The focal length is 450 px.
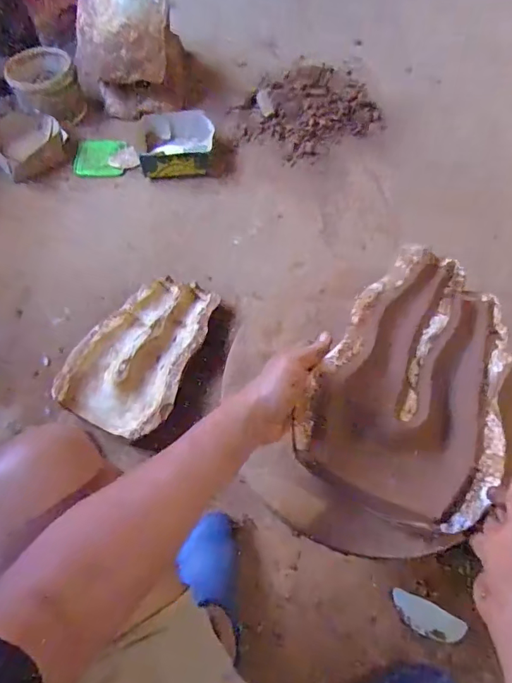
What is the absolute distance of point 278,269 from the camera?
1.04 m

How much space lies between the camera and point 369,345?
0.57 meters

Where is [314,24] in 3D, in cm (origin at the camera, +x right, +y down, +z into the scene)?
(17.9, -97.2, 136.9)

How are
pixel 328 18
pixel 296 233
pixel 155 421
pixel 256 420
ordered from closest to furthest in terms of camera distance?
1. pixel 256 420
2. pixel 155 421
3. pixel 296 233
4. pixel 328 18

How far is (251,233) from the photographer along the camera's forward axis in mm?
1074

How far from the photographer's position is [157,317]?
932 millimetres

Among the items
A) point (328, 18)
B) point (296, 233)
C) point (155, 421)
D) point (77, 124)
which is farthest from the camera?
point (328, 18)

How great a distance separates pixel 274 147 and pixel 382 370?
81.1 centimetres

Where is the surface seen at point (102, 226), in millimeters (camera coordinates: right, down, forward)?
(-370, -277, 1089)

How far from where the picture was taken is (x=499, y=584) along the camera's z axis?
397 mm

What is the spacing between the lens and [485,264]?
111.1 cm

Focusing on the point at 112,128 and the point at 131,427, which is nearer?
the point at 131,427

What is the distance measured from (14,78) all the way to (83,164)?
0.981 feet

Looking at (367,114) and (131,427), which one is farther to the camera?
(367,114)

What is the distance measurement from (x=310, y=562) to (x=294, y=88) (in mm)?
1187

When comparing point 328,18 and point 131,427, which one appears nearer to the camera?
point 131,427

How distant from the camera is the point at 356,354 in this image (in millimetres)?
555

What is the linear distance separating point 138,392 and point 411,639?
0.61m

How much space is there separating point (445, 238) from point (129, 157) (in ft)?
2.77

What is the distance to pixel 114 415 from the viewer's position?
843 millimetres

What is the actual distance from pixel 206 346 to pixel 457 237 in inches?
27.29

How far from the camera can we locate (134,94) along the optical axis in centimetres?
117.4

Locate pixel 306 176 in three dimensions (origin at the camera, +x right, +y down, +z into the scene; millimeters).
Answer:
(127, -416, 1135)
